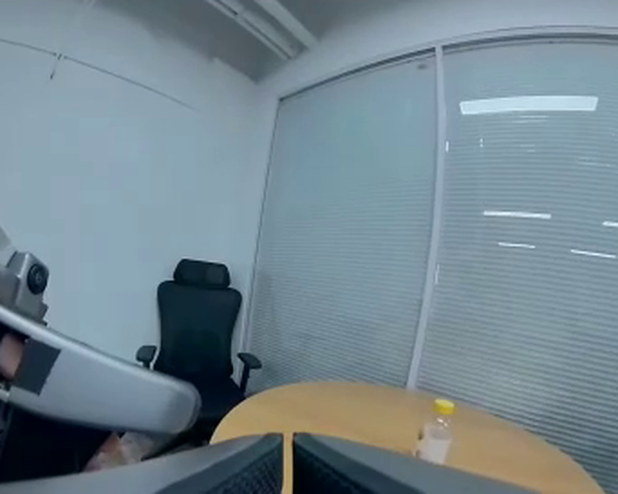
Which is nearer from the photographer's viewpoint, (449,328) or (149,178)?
(449,328)

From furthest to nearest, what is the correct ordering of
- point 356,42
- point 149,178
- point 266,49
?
point 266,49 → point 356,42 → point 149,178

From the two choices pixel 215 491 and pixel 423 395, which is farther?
pixel 423 395

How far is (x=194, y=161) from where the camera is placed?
1675 millimetres

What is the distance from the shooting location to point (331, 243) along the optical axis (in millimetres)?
1459

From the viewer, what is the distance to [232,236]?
1.874 meters

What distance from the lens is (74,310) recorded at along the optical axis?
1.139 meters

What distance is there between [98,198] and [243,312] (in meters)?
1.130

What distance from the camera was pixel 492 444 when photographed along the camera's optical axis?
0.593 m

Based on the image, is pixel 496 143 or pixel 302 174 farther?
pixel 302 174

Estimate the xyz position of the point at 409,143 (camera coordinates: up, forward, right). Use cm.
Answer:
(50.5, 129.0, 48.4)

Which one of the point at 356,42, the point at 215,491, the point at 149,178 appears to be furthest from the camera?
the point at 356,42

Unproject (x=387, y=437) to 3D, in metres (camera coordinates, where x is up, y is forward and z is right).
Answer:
(-0.499, 0.615, 0.223)

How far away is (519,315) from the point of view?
88.4 centimetres

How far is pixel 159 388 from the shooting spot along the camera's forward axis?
0.099 metres

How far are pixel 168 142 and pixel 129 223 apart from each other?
56.5 cm

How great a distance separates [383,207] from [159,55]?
1.678 m

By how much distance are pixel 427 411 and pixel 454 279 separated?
1.749 ft

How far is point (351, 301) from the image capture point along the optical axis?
1326 mm

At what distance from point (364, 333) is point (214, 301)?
93.7 cm

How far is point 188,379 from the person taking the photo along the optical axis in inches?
54.95

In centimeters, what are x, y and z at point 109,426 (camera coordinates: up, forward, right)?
(-7.3, 8.2, -8.4)

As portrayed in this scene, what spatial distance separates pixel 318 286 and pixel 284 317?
301mm
